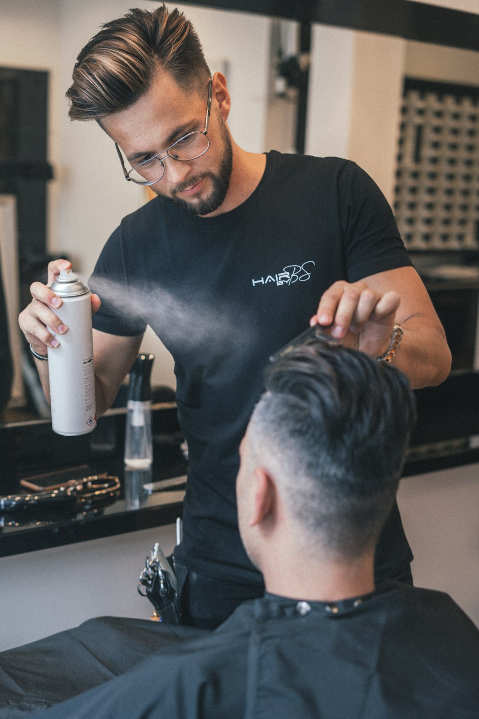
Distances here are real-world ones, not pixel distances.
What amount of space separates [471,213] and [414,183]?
630 millimetres

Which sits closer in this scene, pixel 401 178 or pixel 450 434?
pixel 450 434

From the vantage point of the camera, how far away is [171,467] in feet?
6.63

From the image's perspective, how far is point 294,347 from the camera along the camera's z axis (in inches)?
39.8

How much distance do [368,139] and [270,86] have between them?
57cm

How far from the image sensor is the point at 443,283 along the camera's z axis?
13.5ft

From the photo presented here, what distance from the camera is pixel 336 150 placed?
3.44 metres

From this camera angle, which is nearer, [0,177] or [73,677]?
[73,677]

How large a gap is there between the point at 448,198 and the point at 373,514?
4.48m

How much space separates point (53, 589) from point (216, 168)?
1140 mm

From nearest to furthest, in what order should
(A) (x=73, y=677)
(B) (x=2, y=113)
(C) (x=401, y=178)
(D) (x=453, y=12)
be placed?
1. (A) (x=73, y=677)
2. (D) (x=453, y=12)
3. (B) (x=2, y=113)
4. (C) (x=401, y=178)

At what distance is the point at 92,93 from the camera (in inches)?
47.6

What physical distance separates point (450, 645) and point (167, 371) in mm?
1210

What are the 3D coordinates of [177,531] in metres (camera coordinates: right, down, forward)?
(-0.14, 0.40, 1.63)

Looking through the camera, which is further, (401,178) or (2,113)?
(401,178)

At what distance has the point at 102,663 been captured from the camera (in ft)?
4.24

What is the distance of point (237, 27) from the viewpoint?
3373 millimetres

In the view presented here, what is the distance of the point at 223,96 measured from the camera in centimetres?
138

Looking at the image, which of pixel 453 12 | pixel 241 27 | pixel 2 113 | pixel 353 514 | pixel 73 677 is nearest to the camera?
pixel 353 514

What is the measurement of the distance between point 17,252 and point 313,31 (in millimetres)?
1888

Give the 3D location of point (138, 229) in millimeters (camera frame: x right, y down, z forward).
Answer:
(-214, -273, 1486)

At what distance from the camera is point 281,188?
142 centimetres

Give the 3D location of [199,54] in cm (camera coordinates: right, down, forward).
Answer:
(-7, -57, 132)
